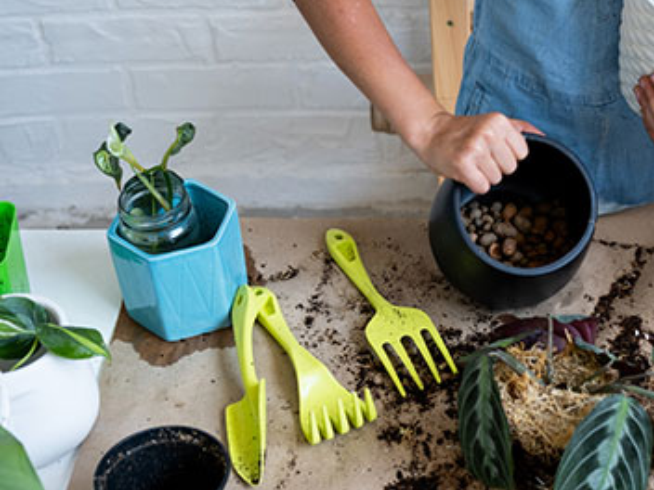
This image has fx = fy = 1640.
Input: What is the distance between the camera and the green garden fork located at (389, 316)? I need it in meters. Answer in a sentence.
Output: The z-distance from the camera to the green garden fork located at (389, 316) is 1.47m.
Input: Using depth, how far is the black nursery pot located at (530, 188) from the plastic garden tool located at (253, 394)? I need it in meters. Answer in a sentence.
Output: The direct distance between the black nursery pot located at (530, 188) and the plastic garden tool located at (253, 394) works out to 0.32m.
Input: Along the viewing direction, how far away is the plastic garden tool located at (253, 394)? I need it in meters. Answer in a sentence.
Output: From the lens, the plastic garden tool located at (253, 394) is about 1.39m away.
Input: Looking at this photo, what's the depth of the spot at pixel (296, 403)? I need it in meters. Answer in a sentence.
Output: From where the picture was taken, the spot at pixel (296, 403) is about 1.41m away.
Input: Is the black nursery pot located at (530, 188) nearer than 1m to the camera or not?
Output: nope
